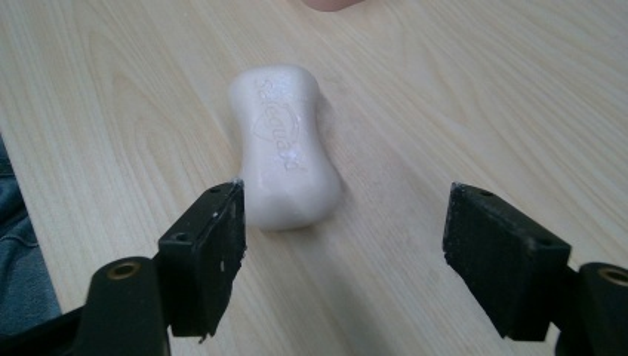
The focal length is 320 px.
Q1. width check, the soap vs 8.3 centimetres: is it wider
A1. no

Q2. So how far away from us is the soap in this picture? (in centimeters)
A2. 15.4 centimetres

